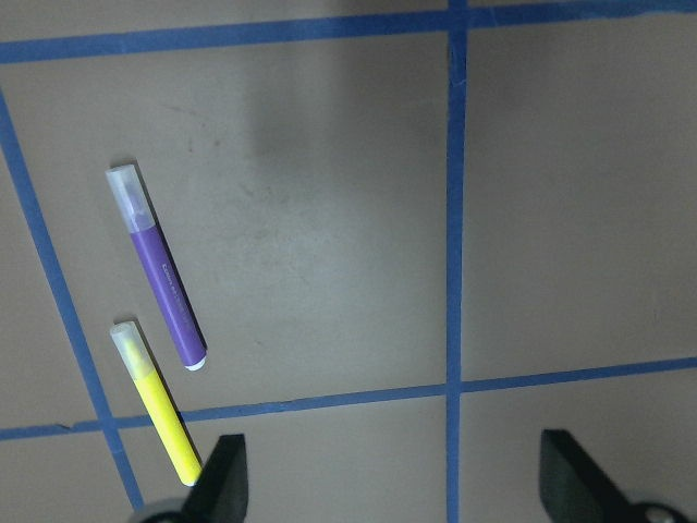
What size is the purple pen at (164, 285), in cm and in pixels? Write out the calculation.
True size ~ 13.5 cm
Opposite edges: (118, 167), (198, 369)
Apparent size = sqrt((198 - 118)**2 + (369 - 167)**2) = 217 px
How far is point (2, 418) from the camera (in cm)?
34.2
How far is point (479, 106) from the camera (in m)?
0.277
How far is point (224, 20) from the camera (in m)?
0.251
